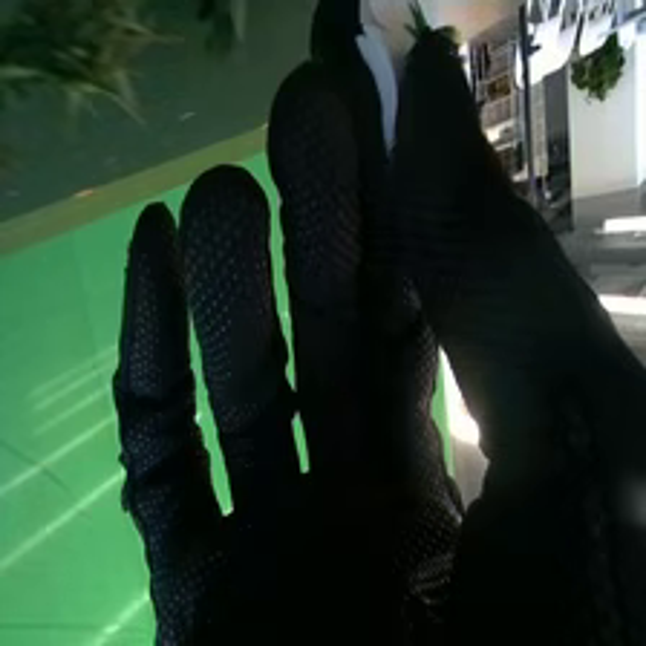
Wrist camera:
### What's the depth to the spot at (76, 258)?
25.0 in

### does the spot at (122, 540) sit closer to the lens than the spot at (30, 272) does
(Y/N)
N

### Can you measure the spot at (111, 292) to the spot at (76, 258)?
2.7 in

